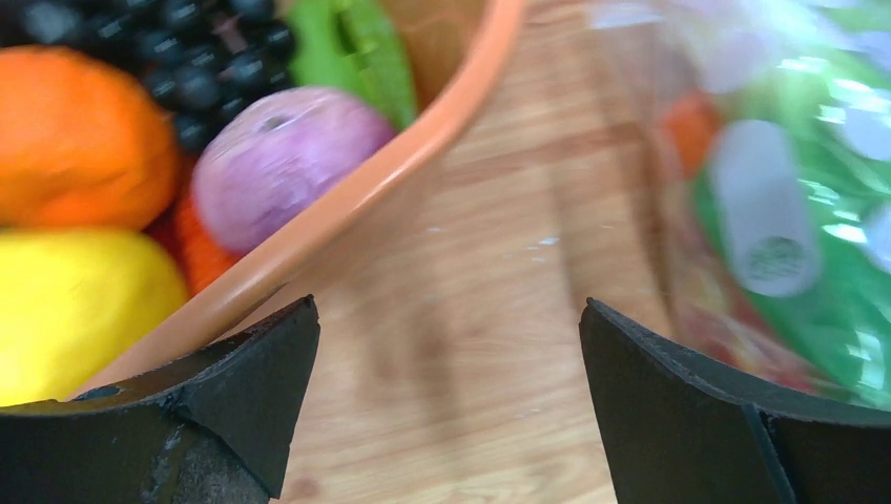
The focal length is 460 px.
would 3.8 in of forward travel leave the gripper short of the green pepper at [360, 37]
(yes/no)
Yes
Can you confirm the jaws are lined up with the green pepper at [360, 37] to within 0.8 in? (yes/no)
No
